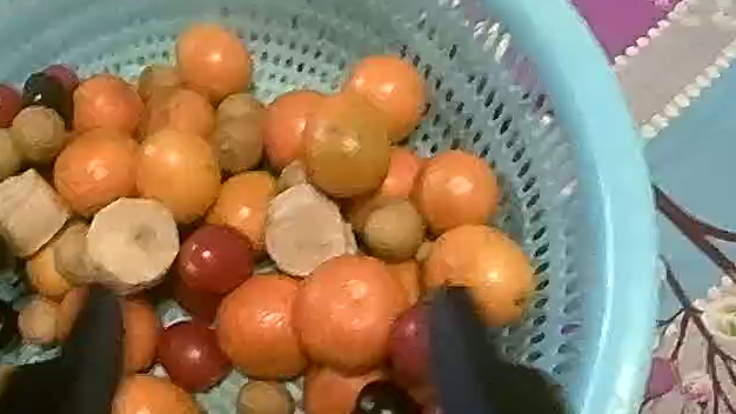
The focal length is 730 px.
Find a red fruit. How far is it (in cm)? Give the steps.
Position in the image: (194, 360)
Edges: (175, 323), (207, 389)
Apparent size = √((207 − 175)² + (389 − 323)²) = 73 px
Physical size ≈ 3.1 cm
Depth = focal length × physical size ÷ apparent size = 730 × 3.1 ÷ 73 = 31.0 cm
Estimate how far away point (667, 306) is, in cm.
26.7
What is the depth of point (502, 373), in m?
0.097
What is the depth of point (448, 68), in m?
0.288
